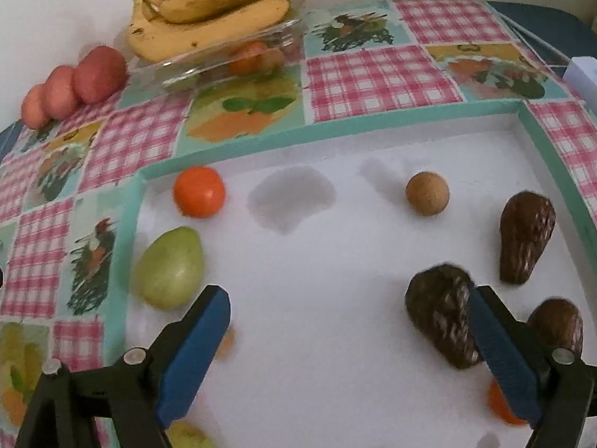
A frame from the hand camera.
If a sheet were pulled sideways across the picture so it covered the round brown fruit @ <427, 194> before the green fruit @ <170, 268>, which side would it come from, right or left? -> right
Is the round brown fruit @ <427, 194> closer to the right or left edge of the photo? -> right
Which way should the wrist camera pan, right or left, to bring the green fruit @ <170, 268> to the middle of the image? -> left
